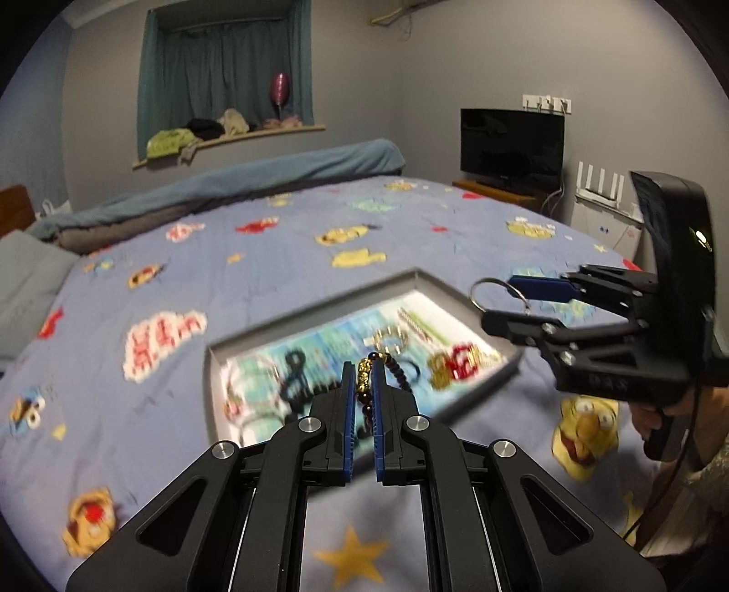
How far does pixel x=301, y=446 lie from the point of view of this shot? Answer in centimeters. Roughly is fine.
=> 7 cm
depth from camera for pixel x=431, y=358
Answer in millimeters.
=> 290 mm
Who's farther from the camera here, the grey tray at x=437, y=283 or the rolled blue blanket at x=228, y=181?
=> the rolled blue blanket
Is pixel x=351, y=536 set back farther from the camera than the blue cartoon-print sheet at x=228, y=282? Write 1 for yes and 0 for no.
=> 0
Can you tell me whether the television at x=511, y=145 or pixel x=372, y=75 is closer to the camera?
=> the television at x=511, y=145
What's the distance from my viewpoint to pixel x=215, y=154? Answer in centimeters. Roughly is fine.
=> 173 cm
